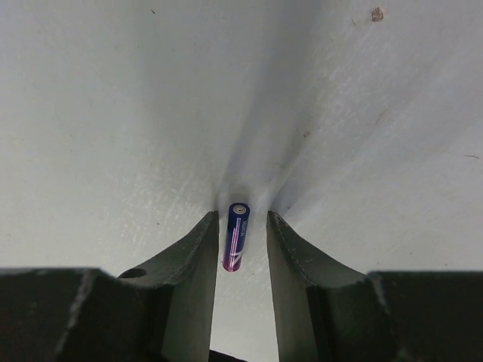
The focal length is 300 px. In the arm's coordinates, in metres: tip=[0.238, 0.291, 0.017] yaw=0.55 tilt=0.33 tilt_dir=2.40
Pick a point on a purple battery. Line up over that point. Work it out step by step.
Purple battery: pixel (238, 213)
Going straight down, the gripper lands at: (242, 216)
Offset right in the picture ≈ -0.001 m
Offset up in the picture ≈ 0.006 m
Picture right, in the arm's axes = (cos(yaw), sin(yaw)) = (cos(0.55), sin(0.55)) = (0.853, 0.523)
Picture up, in the arm's axes = (-sin(yaw), cos(yaw)) = (-0.523, 0.853)
Move = offset right × picture right + offset up × picture up = -0.001 × (0.853, 0.523) + 0.006 × (-0.523, 0.853) = (-0.004, 0.005) m
New position = tip + move = (0.238, 0.291) + (-0.004, 0.005) = (0.234, 0.296) m
Distance to move = √((-0.004)² + 0.005²) = 0.006 m
Lined up before moving (within 0.02 m)? 0.006 < 0.02, so yes
